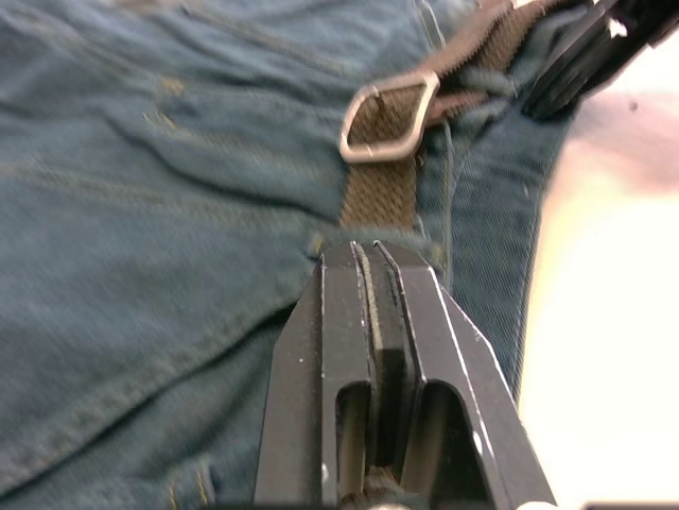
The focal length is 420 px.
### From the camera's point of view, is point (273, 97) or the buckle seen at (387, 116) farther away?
point (273, 97)

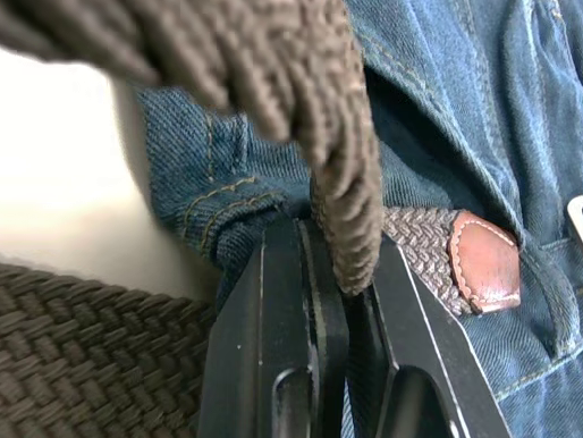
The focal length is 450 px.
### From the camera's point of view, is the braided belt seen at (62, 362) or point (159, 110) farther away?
point (159, 110)

